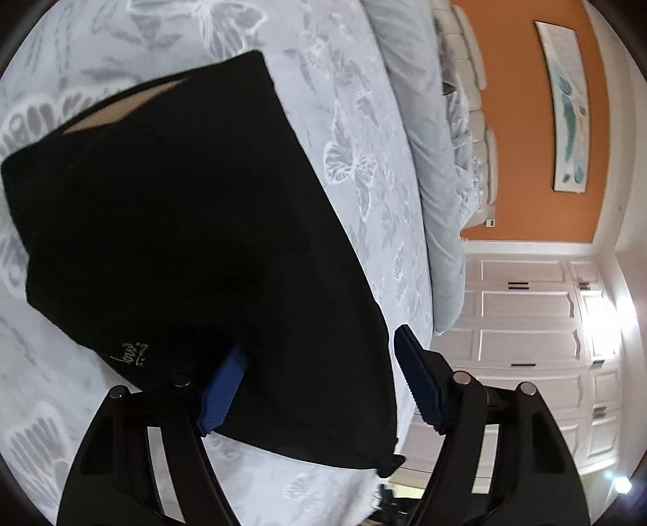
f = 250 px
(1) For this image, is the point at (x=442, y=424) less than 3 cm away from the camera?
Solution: nope
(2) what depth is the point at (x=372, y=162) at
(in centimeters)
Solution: 38.9 cm
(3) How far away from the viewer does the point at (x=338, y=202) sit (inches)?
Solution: 11.2 in
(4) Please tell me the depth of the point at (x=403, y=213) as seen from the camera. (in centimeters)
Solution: 56.6 cm
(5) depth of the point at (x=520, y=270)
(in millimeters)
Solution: 1876 mm
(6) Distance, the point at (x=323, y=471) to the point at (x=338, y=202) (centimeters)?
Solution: 37.5 cm
